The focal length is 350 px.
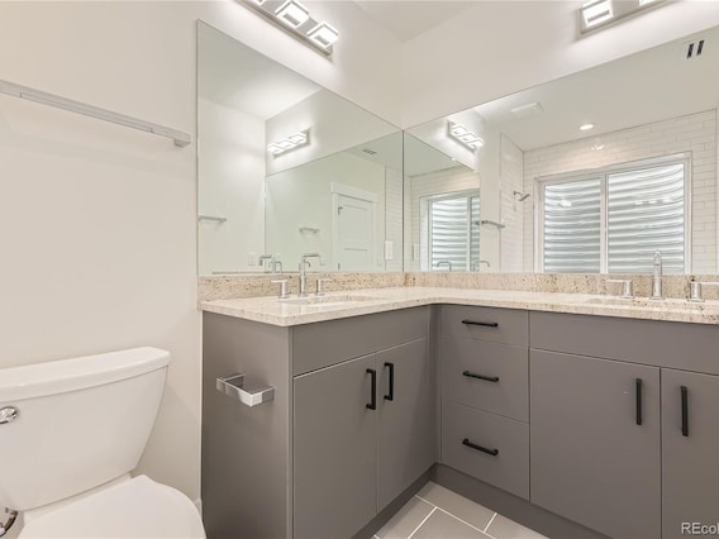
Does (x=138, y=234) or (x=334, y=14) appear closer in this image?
(x=138, y=234)

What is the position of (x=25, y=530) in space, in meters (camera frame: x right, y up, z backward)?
(-0.75, -0.59, -0.78)

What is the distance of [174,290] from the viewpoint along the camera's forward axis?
1313mm

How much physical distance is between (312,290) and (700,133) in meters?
1.91

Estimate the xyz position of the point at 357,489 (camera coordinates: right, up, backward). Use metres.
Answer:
(-0.01, -0.79, -1.25)

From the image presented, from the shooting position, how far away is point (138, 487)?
952 millimetres

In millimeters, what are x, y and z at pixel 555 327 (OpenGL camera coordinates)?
(758, -224, -1343)

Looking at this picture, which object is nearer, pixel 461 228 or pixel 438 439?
pixel 438 439

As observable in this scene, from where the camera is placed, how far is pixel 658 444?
3.74ft

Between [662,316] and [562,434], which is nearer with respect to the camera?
[662,316]

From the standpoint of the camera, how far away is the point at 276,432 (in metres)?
1.07

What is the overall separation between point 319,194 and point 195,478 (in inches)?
57.5

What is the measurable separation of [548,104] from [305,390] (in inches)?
77.0

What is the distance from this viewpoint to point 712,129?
1484 mm

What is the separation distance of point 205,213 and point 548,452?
1.66 meters

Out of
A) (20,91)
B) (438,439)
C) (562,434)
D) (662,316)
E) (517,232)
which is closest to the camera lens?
(20,91)

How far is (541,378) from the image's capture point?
1371mm

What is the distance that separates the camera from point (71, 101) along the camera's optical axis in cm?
104

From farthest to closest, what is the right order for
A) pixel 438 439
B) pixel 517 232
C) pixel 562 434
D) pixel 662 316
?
pixel 517 232 > pixel 438 439 > pixel 562 434 > pixel 662 316

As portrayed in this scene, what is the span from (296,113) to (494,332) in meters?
1.47

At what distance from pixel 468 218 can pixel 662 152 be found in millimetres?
977

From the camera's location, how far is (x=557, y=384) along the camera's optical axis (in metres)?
1.33

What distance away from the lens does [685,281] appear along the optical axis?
1529 mm
